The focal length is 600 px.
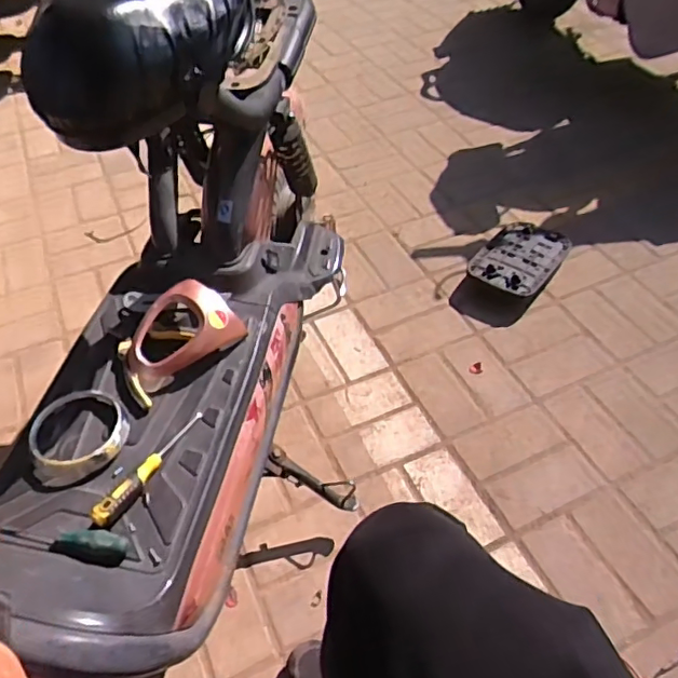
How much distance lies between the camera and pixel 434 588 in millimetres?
442

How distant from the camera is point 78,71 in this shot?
1.721 feet

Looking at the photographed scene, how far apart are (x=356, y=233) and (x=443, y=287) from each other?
25.6 centimetres

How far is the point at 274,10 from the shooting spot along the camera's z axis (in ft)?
2.874

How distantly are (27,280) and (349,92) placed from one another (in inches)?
43.43

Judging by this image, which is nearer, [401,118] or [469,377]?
[469,377]

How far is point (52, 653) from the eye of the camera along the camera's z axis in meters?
0.505

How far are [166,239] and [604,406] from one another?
792mm

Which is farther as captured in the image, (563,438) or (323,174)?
(323,174)

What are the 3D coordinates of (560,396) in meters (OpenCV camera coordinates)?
(0.401, 0.104, 1.086)

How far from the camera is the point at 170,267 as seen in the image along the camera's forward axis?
0.828 m

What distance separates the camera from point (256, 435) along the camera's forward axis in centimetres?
76.0

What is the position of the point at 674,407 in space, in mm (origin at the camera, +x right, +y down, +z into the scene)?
(587, 120, 1053)

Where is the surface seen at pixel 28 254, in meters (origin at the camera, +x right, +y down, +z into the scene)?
(-0.742, -0.202, 1.437)

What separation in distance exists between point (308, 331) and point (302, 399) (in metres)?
0.172

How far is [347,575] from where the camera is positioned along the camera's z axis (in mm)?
463

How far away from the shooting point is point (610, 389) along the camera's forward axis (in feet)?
3.566

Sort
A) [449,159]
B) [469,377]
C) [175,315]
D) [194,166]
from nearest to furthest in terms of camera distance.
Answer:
[175,315] < [194,166] < [469,377] < [449,159]

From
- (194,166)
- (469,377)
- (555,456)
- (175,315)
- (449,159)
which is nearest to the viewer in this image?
(175,315)

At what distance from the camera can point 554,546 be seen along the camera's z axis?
36.13 inches

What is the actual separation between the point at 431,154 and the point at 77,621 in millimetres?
1384

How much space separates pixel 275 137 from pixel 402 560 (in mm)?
654
